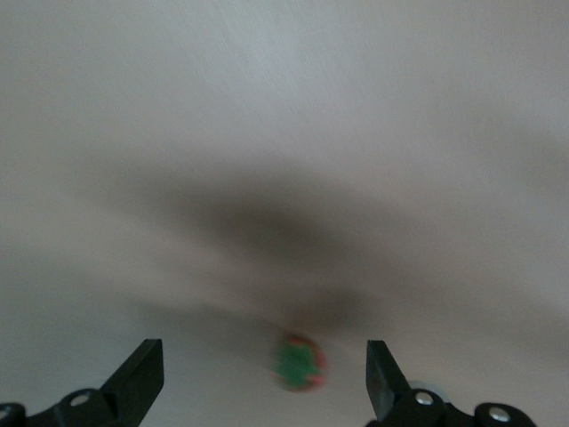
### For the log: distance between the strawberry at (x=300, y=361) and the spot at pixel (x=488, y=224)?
15 centimetres

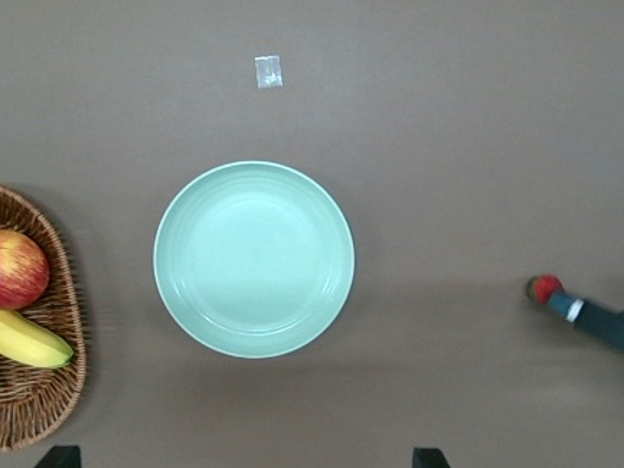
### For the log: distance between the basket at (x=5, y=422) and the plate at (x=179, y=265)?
25 centimetres

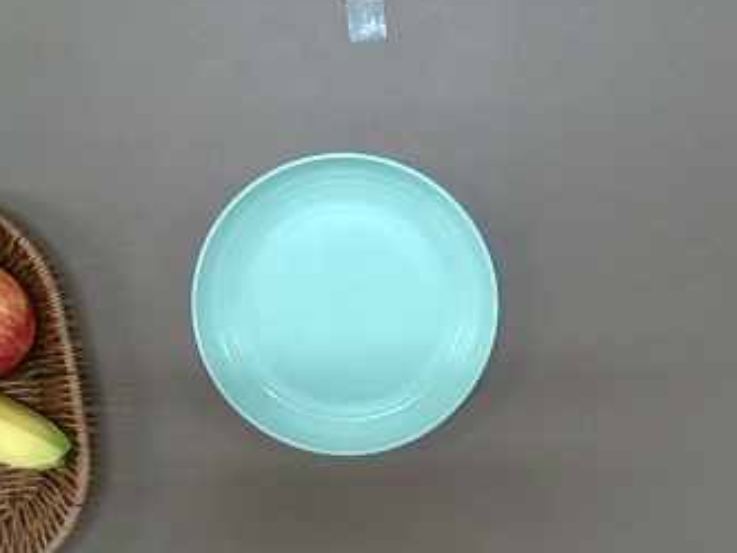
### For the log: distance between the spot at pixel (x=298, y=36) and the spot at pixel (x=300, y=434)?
26 centimetres

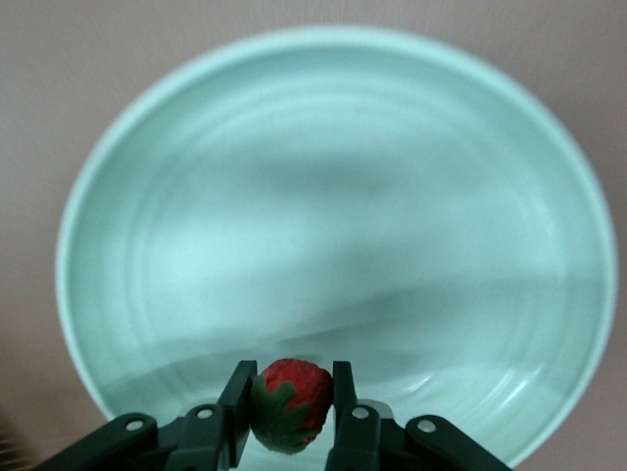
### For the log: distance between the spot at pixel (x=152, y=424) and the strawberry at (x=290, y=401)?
4 centimetres

